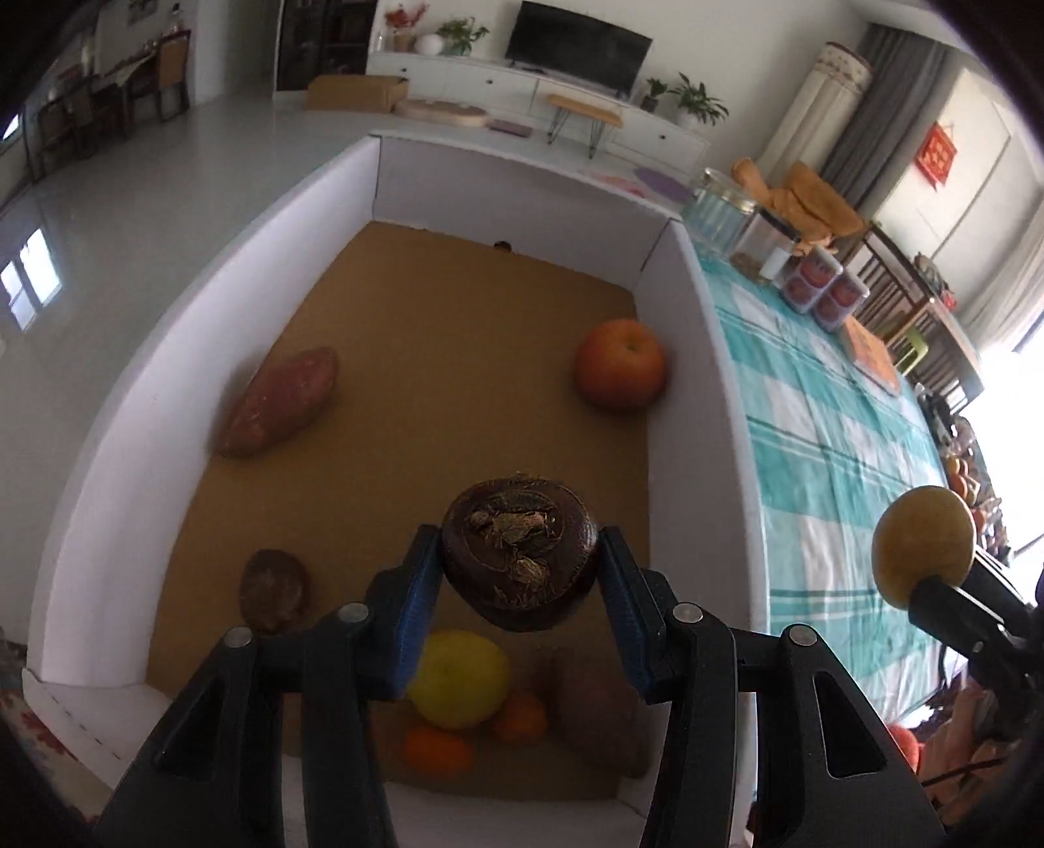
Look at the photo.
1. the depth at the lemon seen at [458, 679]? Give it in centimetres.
Roughly 14.4 cm from the viewpoint.
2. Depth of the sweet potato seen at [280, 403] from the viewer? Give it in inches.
The sweet potato seen at [280, 403] sits about 7.7 in away.
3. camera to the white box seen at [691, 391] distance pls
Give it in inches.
I'd estimate 9.3 in.
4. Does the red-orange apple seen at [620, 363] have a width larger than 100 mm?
No.
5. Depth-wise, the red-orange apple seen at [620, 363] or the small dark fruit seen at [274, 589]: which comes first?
The small dark fruit.
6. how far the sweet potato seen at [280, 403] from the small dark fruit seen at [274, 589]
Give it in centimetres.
~10.1 cm
